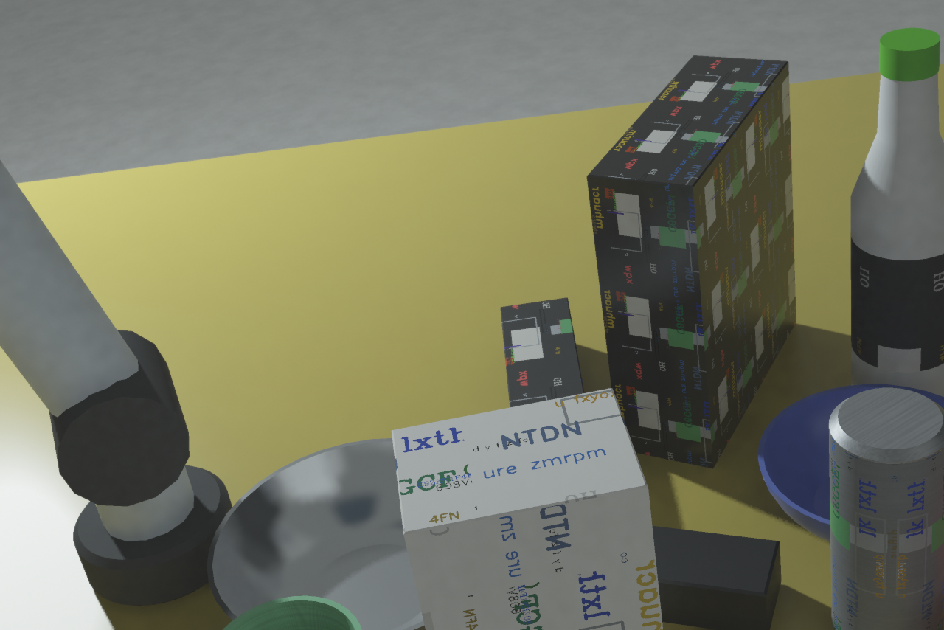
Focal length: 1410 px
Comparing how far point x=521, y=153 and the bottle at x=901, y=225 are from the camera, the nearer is the bottle at x=901, y=225.
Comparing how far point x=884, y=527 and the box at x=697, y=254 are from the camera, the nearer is point x=884, y=527.
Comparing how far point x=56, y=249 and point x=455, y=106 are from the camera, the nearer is point x=56, y=249.
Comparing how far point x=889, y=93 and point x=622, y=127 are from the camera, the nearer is point x=889, y=93.
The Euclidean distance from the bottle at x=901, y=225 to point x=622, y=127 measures 19.2 inches.
